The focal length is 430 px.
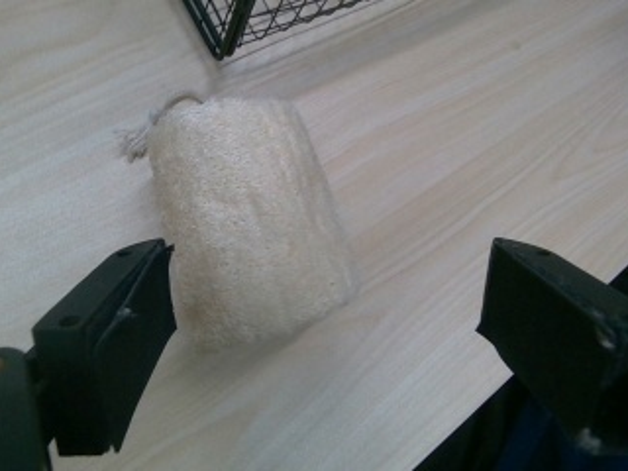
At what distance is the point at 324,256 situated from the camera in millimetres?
134

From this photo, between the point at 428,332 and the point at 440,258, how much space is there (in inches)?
1.52

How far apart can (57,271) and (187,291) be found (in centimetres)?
6.6

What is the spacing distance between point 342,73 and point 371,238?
0.084 m

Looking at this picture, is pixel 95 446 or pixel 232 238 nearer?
pixel 95 446

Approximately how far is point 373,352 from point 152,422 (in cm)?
10.2

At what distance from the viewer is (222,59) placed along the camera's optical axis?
182 millimetres

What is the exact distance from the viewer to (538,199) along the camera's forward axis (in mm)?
254

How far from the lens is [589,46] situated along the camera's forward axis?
11.24 inches

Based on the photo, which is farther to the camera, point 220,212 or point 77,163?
point 77,163

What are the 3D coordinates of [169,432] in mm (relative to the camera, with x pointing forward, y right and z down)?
(168, -58, 80)

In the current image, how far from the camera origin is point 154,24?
18.2 cm

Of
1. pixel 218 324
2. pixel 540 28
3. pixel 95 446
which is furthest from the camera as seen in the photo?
pixel 540 28

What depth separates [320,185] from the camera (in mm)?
147

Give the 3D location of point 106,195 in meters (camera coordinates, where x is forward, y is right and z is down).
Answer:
(0.168, -0.085, -0.016)

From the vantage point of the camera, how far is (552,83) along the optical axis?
0.269 m

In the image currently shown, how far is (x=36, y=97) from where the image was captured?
0.531ft

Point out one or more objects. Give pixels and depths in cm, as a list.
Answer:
- pale loofah sponge (248, 216): 13.0 cm
